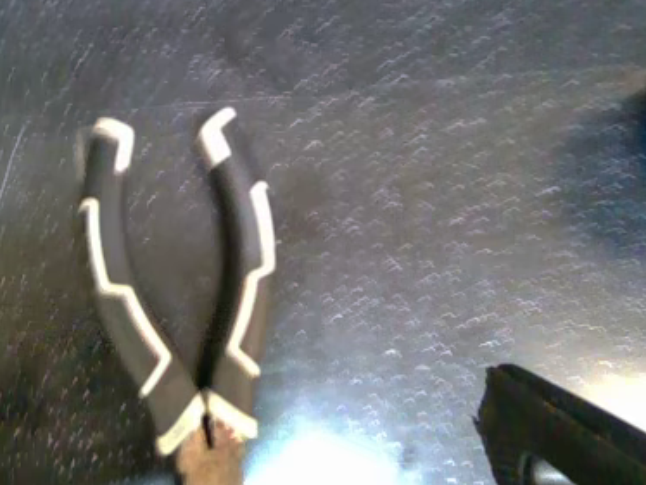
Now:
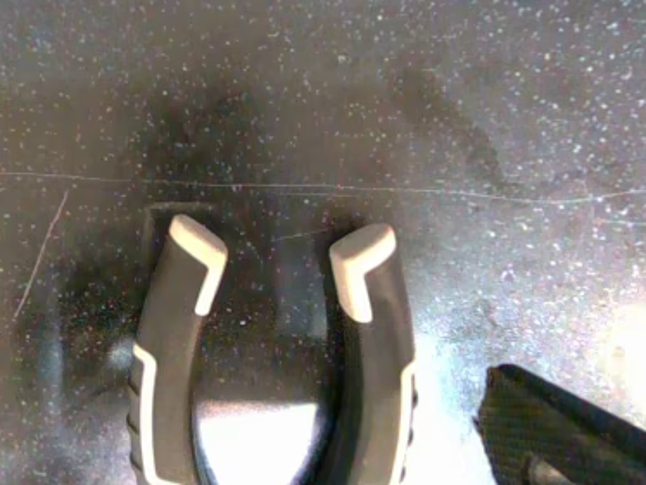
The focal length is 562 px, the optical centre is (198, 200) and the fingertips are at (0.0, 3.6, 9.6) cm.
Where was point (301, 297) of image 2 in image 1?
[189, 174]
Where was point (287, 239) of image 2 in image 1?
[172, 137]
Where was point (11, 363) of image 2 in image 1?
out of view
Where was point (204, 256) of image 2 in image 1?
[115, 131]
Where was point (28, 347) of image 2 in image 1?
[4, 235]
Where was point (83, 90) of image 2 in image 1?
[28, 64]
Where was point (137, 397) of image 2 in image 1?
[85, 234]
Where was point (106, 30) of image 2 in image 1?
[39, 29]
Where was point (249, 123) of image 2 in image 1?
[136, 72]
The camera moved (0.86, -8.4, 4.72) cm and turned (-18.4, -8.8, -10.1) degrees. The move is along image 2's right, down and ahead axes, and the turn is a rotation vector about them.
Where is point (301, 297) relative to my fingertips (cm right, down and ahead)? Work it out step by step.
Match in image 1: (189, 174)
Lens distortion: small
With the camera's turn undone = (189, 174) rotated by (18.4, 8.8, 10.1) degrees = (301, -10)
Parallax in y = -10 − 297 = -307 px
Pixels from centre = -10 − 200 = -210 px
Depth = (focal length × move down − pixels from centre × move ahead) ÷ parallax = (562 × (-8.4) − (-210) × 4.72) ÷ (-307) = (-4720.8 − (-991.2)) ÷ (-307) = -3729.6 ÷ (-307) = 12.1 cm
Right of the camera = (x − centre x) × depth ÷ focal length = (301 − 198) × 12.1 ÷ 562 = 2.2 cm
Down from the camera = (y − centre y) × depth ÷ focal length = (297 − 200) × 12.1 ÷ 562 = 2.1 cm
From the fingertips = (right, down, depth) − fingertips = (2.2, 2.1, 12.1) − (0.0, 3.6, 9.6) = (2.2, -1.5, 2.5) cm
Between the fingers? no
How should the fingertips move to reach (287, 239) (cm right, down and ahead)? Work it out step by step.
Match in image 1: (172, 137)
Lens distortion: small
With the camera's turn undone = (172, 137) rotated by (18.4, 8.8, 10.1) degrees = (290, -56)
Parallax in y = -56 − 239 = -295 px
Pixels from centre = -56 − 200 = -256 px
Depth = (focal length × move down − pixels from centre × move ahead) ÷ parallax = (562 × (-8.4) − (-256) × 4.72) ÷ (-295) = (-4720.8 − (-1208.32)) ÷ (-295) = -3512.48 ÷ (-295) = 11.9 cm
Right of the camera = (x − centre x) × depth ÷ focal length = (287 − 198) × 11.9 ÷ 562 = 1.9 cm
Down from the camera = (y − centre y) × depth ÷ focal length = (239 − 200) × 11.9 ÷ 562 = 0.8 cm
From the fingertips = (right, down, depth) − fingertips = (1.9, 0.8, 11.9) − (0.0, 3.6, 9.6) = (1.9, -2.8, 2.3) cm
Between the fingers? no
